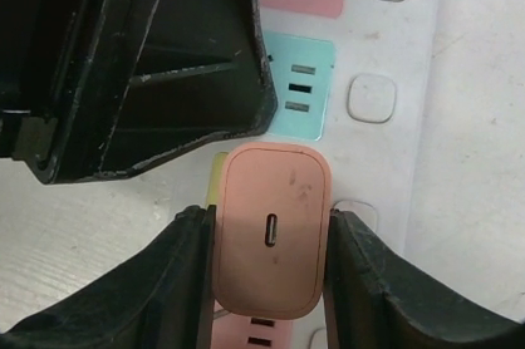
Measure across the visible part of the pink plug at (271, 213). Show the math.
Real span ≈ 4.1 cm
Edge pixels: (261, 317), (279, 144)
Span in the image = √((279 − 261)² + (317 − 144)²) = 174 px
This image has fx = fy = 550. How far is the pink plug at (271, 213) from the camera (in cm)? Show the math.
Depth = focal length × real span / span in the image = 550 × 4.1 / 174 = 13.0 cm
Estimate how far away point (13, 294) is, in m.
0.205
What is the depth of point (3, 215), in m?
0.206
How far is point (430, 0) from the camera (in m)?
0.184
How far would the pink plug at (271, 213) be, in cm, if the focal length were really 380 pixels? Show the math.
Depth = focal length × real span / span in the image = 380 × 4.1 / 174 = 9.0 cm
